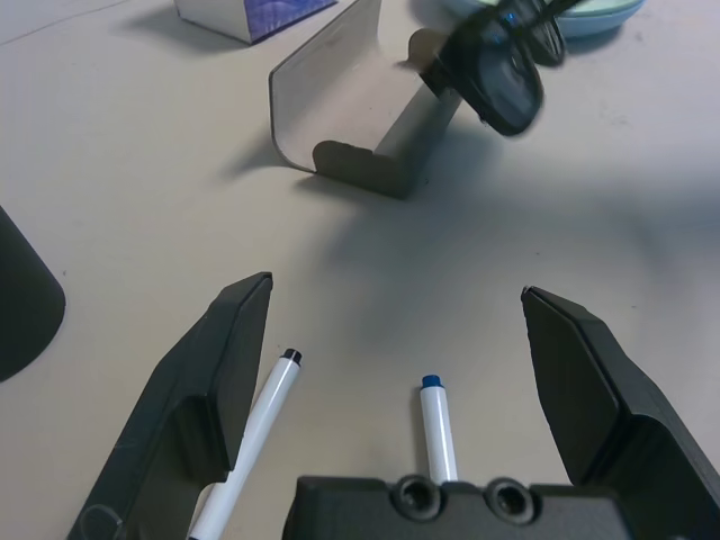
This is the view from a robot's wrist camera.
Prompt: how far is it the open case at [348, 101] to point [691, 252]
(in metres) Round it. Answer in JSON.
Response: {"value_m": 0.23}

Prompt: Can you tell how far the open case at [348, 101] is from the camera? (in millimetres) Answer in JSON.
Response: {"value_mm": 316}

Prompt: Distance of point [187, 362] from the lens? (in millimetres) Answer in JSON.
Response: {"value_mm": 86}

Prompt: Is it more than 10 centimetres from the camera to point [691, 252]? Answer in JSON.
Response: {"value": true}

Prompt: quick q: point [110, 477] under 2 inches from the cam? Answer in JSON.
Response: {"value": false}

